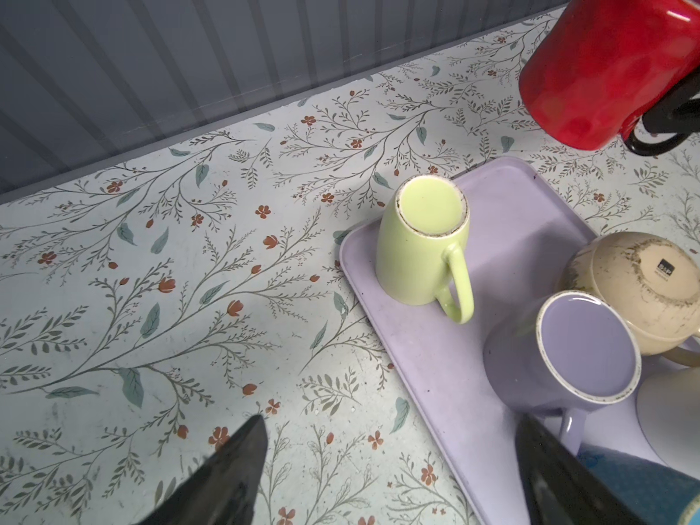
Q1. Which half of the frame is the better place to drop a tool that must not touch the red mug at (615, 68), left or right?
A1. left

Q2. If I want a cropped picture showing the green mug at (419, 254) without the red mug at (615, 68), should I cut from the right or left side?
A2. right

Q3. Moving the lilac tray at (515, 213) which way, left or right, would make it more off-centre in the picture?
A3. right

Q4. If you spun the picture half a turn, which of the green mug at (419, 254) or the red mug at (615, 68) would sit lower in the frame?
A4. the red mug

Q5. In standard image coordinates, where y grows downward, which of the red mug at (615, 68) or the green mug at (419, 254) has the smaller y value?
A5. the red mug

